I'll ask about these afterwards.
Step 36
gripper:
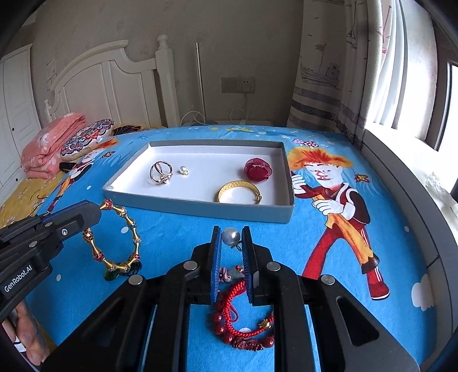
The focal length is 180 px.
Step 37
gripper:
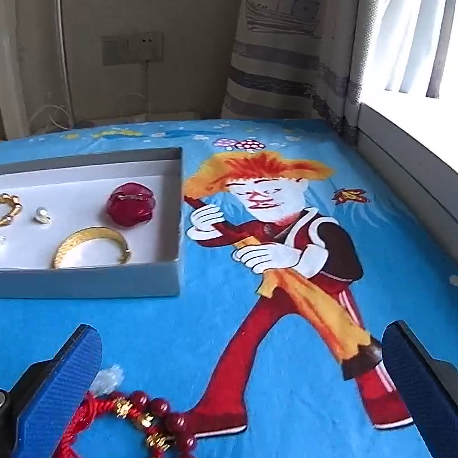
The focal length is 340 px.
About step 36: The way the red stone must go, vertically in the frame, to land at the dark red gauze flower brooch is up.
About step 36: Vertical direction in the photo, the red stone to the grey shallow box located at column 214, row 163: up.
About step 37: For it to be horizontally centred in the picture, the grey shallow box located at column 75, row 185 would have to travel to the right.
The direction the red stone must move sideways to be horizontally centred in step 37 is right.
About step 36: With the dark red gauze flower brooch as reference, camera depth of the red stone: closer.
